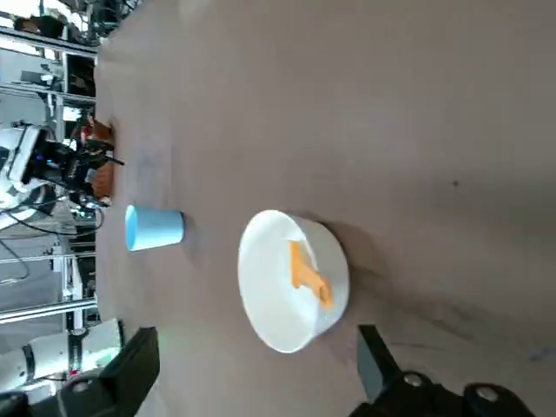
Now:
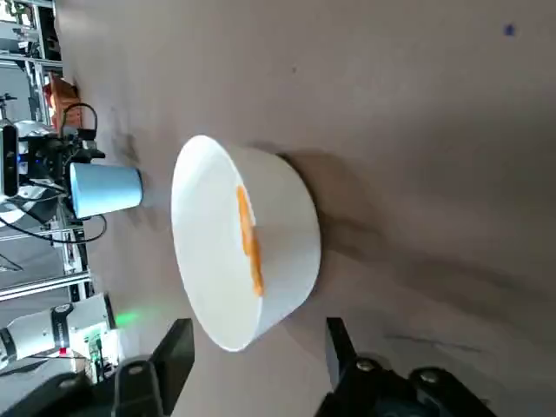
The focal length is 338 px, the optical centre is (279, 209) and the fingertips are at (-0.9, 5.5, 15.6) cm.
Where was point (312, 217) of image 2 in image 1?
[345, 267]
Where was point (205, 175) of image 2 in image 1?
[266, 234]
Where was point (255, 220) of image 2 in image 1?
[317, 267]
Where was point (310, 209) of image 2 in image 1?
[344, 262]
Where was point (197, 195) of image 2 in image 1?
[258, 246]
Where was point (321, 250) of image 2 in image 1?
[349, 289]
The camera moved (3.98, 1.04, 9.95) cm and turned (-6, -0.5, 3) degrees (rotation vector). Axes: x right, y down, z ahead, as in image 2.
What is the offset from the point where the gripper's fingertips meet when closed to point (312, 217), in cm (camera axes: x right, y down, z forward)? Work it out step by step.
Same point in image 1: (345, 267)
Lens distortion: small
Without the rotation = (345, 267) rotated by (6, 0.5, -3) degrees = (349, 228)
Parallax in x = 349 − 312 = 37 px
Pixels from centre = 349 − 279 = 70 px
Depth = (focal length × move right − pixels from centre × move ahead) / parallax = (338 × 3.98 − 70 × 9.95) / 37 = (1345.24 − 696.5) / 37 = 648.74 / 37 = 17.5 cm
Right of the camera = (x − centre x) × depth / focal length = (312 − 279) × 17.5 / 338 = 1.7 cm
Down from the camera = (y − centre y) × depth / focal length = (217 − 209) × 17.5 / 338 = 0.4 cm
Offset = (right, down, depth) − fingertips = (1.7, 0.4, 17.5) − (-0.9, 5.5, 15.6) = (2.6, -5.1, 1.9) cm
Is that point where the fingertips would close? no
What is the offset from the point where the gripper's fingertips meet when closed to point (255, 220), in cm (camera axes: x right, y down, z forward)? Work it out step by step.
Same point in image 1: (317, 267)
Lens distortion: small
Without the rotation = (317, 267) rotated by (6, 0.5, -3) degrees = (322, 229)
Parallax in x = 322 − 255 = 67 px
Pixels from centre = 322 − 279 = 43 px
Depth = (focal length × move right − pixels from centre × move ahead) / parallax = (338 × 3.98 − 43 × 9.95) / 67 = (1345.24 − 427.85) / 67 = 917.39 / 67 = 13.7 cm
Right of the camera = (x − centre x) × depth / focal length = (255 − 279) × 13.7 / 338 = -1.0 cm
Down from the camera = (y − centre y) × depth / focal length = (220 − 209) × 13.7 / 338 = 0.4 cm
Offset = (right, down, depth) − fingertips = (-1.0, 0.4, 13.7) − (-0.9, 5.5, 15.6) = (-0.1, -5.1, -1.9) cm
Is that point where the fingertips would close? no
